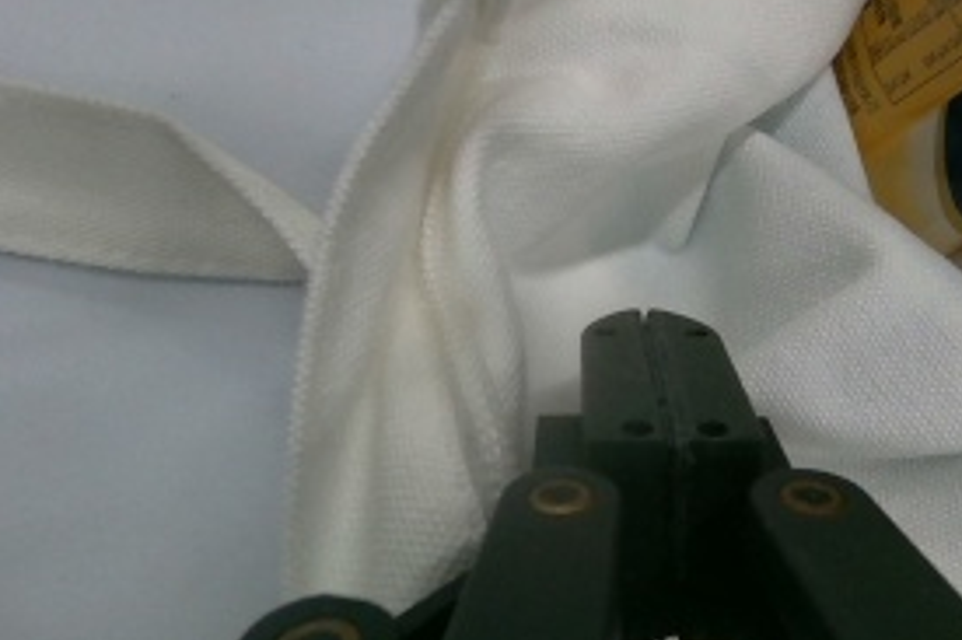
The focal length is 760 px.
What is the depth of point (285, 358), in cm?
11.9
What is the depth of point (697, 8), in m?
0.118
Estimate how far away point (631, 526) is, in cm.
7.9
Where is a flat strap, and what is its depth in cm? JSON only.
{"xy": [40, 173], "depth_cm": 11.0}
